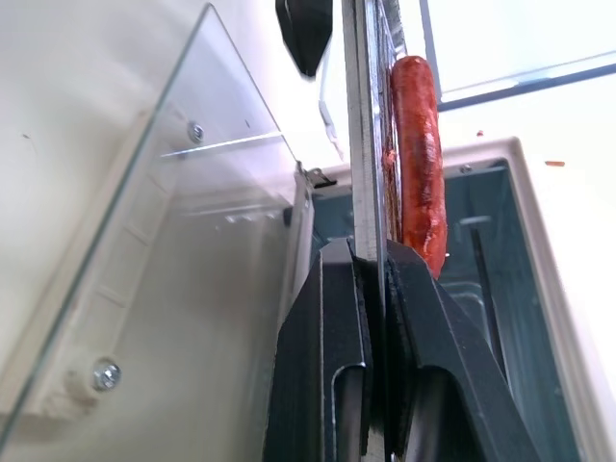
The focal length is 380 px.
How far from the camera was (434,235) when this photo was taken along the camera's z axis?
0.392ft

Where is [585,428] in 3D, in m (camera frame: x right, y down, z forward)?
(0.116, 0.081, 0.154)

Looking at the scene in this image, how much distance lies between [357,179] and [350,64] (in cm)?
2.7

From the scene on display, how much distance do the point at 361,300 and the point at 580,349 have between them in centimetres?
16.0

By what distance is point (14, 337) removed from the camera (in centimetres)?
12.6

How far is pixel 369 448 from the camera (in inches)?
2.61

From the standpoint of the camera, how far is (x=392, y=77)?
146 millimetres

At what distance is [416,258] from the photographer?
0.07 meters

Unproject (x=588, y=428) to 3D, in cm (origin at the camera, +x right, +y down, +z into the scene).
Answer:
(11.7, 8.1, 15.4)

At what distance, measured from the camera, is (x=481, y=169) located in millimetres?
254

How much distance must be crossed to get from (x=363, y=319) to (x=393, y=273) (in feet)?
0.04

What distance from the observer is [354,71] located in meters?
0.08

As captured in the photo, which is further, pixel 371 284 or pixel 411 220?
pixel 411 220

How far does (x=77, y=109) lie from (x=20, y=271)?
0.07 m

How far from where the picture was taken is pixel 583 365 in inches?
6.50

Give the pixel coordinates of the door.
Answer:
(165, 250)

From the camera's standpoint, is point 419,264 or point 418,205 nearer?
point 419,264

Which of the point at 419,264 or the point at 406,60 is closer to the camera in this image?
the point at 419,264
